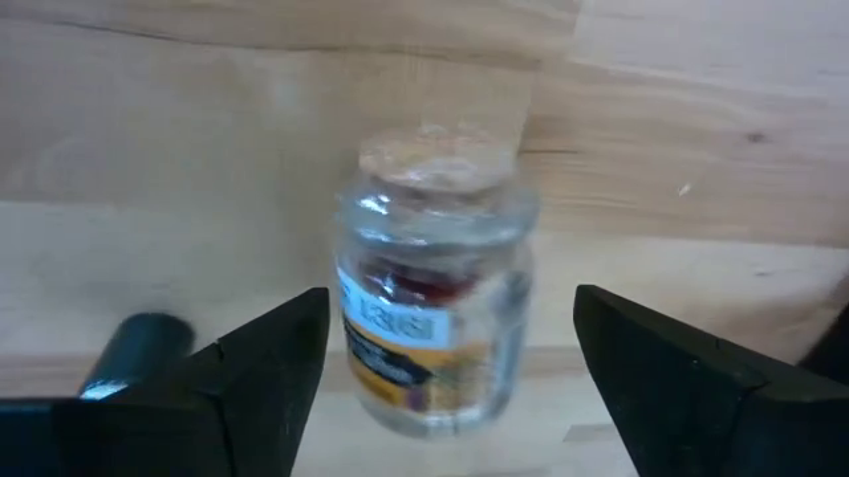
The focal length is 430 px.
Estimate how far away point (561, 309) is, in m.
0.137
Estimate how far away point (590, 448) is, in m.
0.182
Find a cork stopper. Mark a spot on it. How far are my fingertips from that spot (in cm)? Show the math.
Where the fingertips would meet: pixel (463, 308), depth ≈ 10.9 cm
Cork stopper: pixel (431, 158), depth ≈ 10.1 cm
Forward = object depth − fingertip depth = 10.1 − 10.9 = -0.8 cm
Right of the fingertips ≈ -0.8 cm
Down from the fingertips ≈ -3.6 cm
Total distance = √(forward² + right² + down²) = √((-0.8)² + (-0.8)² + (-3.6)²) = 3.8 cm
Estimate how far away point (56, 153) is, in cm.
8.9
